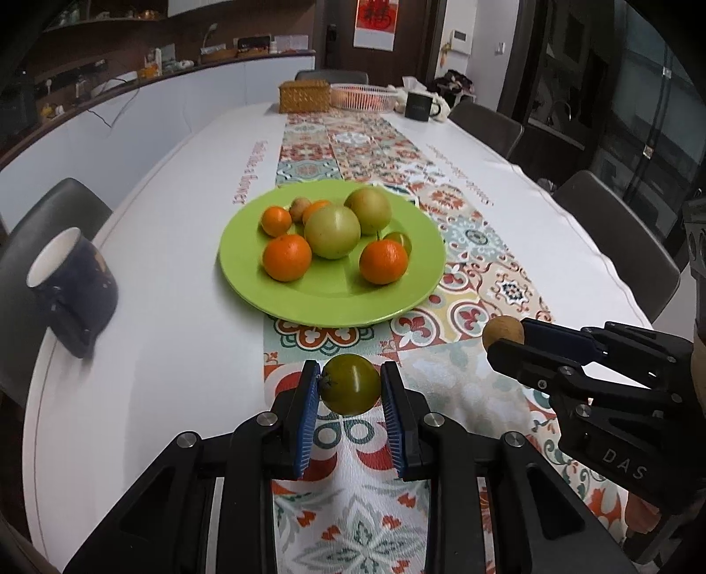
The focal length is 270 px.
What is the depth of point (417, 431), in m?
0.08
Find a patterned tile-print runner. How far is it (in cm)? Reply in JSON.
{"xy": [476, 237], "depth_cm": 31.0}
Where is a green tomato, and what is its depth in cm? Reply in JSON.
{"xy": [350, 384], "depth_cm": 11.2}
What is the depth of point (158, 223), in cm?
29.0
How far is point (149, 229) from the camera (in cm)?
28.2
